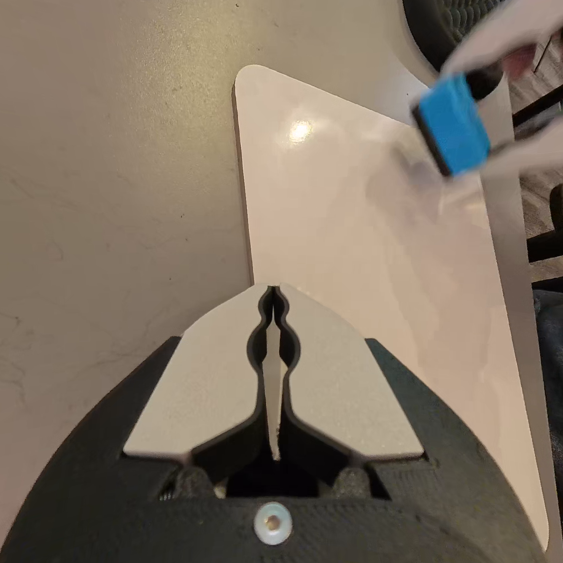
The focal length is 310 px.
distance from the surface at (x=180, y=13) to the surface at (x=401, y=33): 19.1 centimetres.
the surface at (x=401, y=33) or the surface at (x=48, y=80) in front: The surface at (x=48, y=80).
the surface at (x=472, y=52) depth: 17.8 centimetres.
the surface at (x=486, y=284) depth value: 25.2 centimetres.
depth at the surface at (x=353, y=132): 21.0 centimetres.
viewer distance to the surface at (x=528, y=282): 29.2 centimetres.
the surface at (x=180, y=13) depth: 16.3 centimetres.
